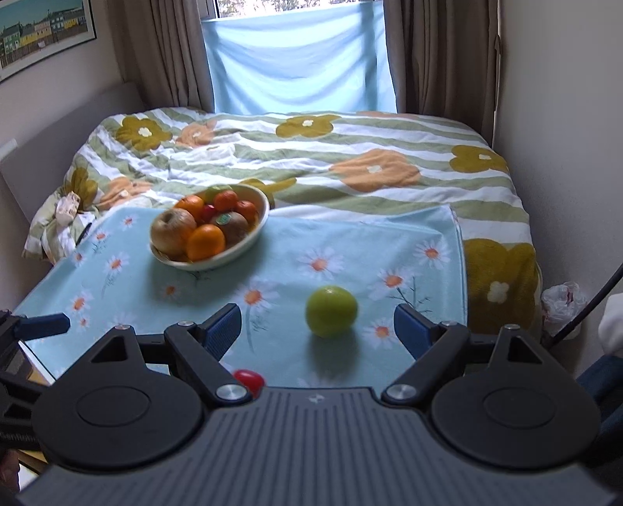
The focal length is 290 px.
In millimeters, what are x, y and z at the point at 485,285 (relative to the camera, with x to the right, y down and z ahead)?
(352, 96, 522)

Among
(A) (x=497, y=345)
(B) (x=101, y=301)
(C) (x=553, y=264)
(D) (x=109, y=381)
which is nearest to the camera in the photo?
(D) (x=109, y=381)

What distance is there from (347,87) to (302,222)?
1346mm

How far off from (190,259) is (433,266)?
0.325m

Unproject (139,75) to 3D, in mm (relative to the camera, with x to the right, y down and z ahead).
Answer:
(-1149, -1073, 1419)

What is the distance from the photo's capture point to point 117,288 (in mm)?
386

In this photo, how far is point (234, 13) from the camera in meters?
1.299

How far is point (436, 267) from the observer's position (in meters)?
0.356

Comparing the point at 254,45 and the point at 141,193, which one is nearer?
the point at 141,193

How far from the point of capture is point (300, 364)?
0.925ft

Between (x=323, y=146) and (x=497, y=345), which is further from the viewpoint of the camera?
(x=323, y=146)

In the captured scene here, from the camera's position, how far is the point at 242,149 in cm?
111.6

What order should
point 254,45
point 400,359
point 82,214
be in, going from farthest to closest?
1. point 254,45
2. point 82,214
3. point 400,359

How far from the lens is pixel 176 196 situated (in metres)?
0.943

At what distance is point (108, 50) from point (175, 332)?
213.8 centimetres

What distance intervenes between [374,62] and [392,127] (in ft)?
1.918

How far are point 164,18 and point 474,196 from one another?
5.926 feet

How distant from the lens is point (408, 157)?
92.8 centimetres

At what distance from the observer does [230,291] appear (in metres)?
0.365

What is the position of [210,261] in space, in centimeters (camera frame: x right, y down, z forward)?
(-13.7, 3.0, 36.4)

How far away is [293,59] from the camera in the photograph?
1433 mm

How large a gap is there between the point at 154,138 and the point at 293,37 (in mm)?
935

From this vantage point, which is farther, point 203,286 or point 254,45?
point 254,45
